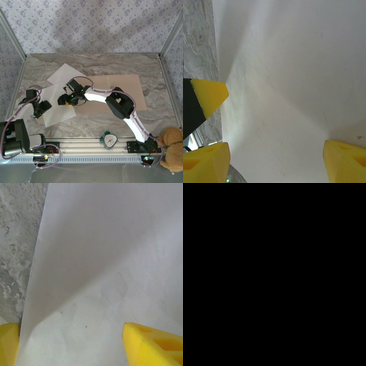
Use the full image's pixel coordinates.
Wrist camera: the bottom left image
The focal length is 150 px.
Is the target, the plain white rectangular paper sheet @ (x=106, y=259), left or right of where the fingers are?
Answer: right
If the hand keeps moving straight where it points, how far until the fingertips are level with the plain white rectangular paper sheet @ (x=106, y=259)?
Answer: ~2.4 centimetres
